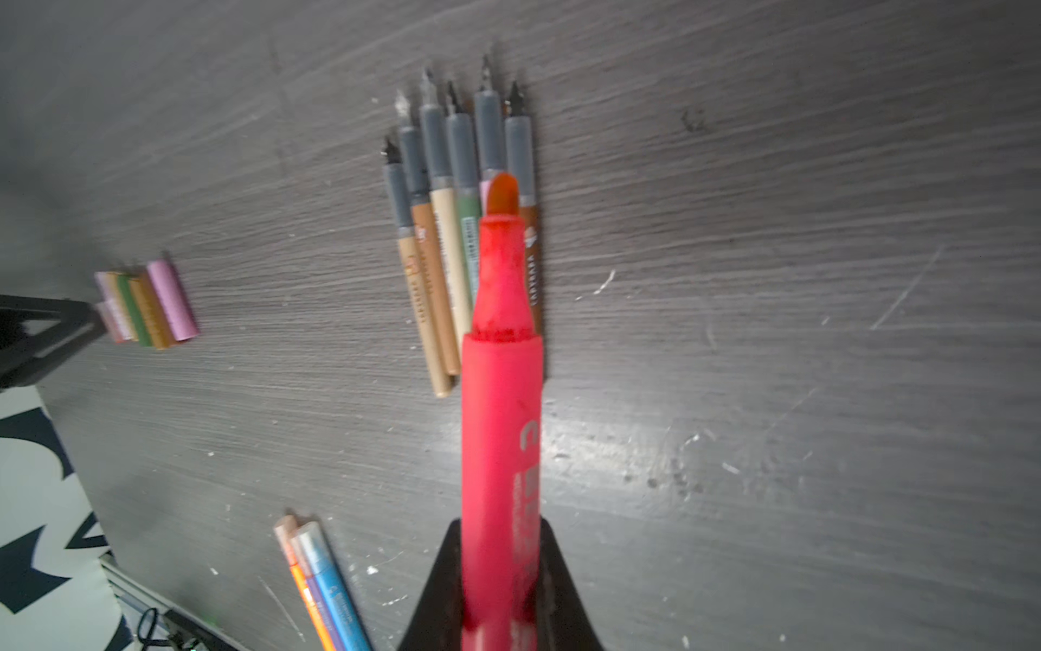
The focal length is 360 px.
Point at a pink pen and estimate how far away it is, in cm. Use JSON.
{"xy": [500, 344], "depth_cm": 6.0}
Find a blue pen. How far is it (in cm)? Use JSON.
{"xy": [309, 534], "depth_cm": 29.0}
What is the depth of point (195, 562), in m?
0.44
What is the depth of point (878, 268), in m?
0.12
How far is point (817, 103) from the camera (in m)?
0.11
